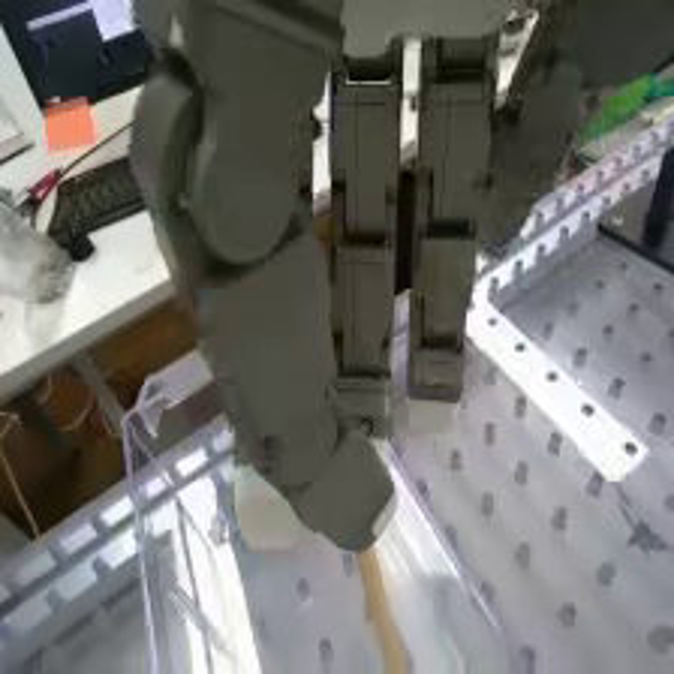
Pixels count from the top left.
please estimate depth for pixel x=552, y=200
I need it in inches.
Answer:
14.4 in.
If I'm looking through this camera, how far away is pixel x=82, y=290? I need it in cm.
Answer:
53.3 cm.
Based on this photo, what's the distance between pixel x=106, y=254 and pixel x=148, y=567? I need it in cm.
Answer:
49.8 cm.
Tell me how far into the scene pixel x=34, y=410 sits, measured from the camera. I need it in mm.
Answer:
1175 mm.
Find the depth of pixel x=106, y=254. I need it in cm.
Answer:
57.8 cm.
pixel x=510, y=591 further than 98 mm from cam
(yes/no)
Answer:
Yes.
